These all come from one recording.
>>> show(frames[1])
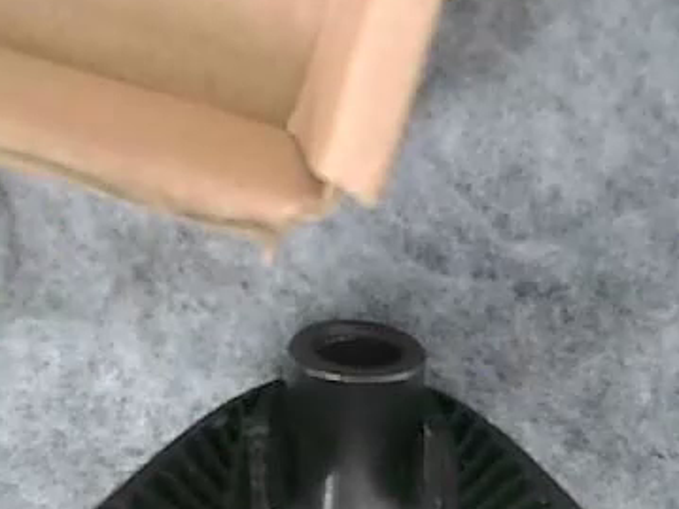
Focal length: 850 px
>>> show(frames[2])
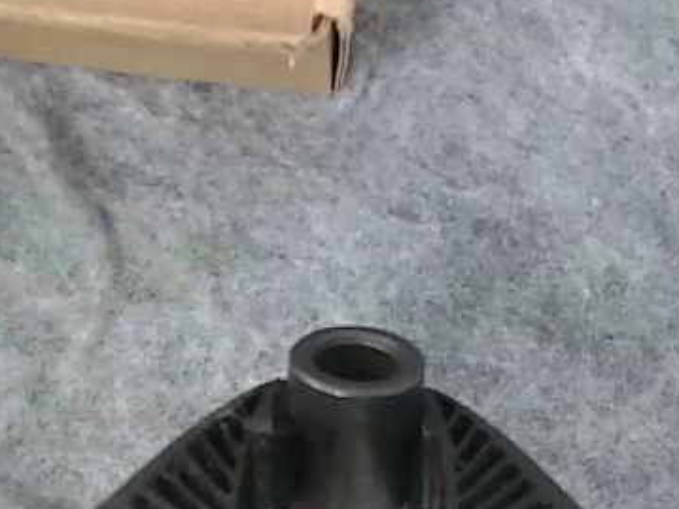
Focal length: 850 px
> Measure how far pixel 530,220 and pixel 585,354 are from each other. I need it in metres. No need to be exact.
The 3D distance between pixel 530,220 and pixel 585,354 comes to 0.03 m.
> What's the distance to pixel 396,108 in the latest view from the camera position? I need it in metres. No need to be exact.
Seen from the camera, pixel 396,108 in the latest view lies at a depth of 0.17 m.
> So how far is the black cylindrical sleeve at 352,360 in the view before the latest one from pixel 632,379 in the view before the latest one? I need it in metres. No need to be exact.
The black cylindrical sleeve at 352,360 in the view before the latest one and pixel 632,379 in the view before the latest one are 0.04 m apart.
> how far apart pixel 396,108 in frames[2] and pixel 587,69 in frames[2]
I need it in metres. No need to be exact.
In the real scene, pixel 396,108 in frames[2] and pixel 587,69 in frames[2] are separated by 0.04 m, point to point.
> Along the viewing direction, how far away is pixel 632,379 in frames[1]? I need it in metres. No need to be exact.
The distance from the camera to pixel 632,379 in frames[1] is 0.12 m.
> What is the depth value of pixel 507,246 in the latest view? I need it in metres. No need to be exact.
Pixel 507,246 in the latest view sits 0.17 m from the camera.
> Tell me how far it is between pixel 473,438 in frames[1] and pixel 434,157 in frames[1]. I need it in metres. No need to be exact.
The direct distance between pixel 473,438 in frames[1] and pixel 434,157 in frames[1] works out to 0.04 m.
